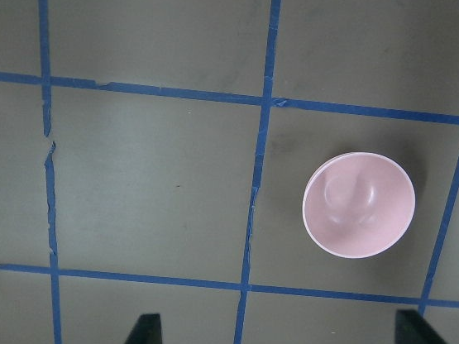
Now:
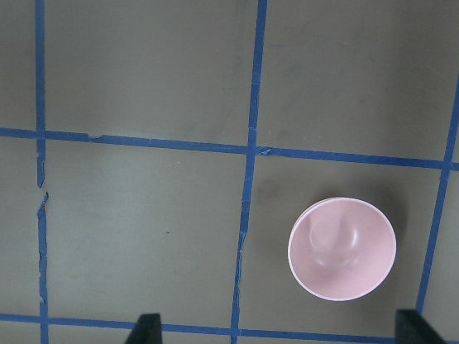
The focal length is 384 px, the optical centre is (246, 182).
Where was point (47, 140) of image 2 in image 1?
[53, 87]
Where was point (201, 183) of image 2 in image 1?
[213, 136]
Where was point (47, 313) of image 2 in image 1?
[57, 264]
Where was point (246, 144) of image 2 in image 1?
[261, 94]
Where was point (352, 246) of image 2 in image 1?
[368, 203]
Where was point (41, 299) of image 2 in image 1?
[51, 250]
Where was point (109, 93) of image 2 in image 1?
[117, 37]
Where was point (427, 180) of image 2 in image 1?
[451, 137]
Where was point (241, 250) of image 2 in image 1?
[252, 206]
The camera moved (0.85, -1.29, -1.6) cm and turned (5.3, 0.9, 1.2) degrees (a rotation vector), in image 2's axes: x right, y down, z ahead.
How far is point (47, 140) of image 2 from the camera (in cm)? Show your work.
In image 1: (53, 87)
Lens distortion: small
Without the rotation = (53, 87) rotated by (-5.3, -0.9, -1.2) degrees = (47, 127)
Parallax in y = 127 − 140 = -13 px
Pixels from centre = 127 − 182 = -55 px
Depth = (focal length × move down − pixels from centre × move ahead) ÷ parallax = (384 × (-1.29) − (-55) × (-1.6)) ÷ (-13) = (-495.36 − 88) ÷ (-13) = -583.36 ÷ (-13) = 44.9 cm
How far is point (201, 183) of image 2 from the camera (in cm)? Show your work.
In image 1: (213, 136)
Lens distortion: small
Without the rotation = (213, 136) rotated by (-5.3, -0.9, -1.2) degrees = (207, 172)
Parallax in y = 172 − 183 = -11 px
Pixels from centre = 172 − 182 = -10 px
Depth = (focal length × move down − pixels from centre × move ahead) ÷ parallax = (384 × (-1.29) − (-10) × (-1.6)) ÷ (-11) = (-495.36 − 16) ÷ (-11) = -511.36 ÷ (-11) = 46.5 cm
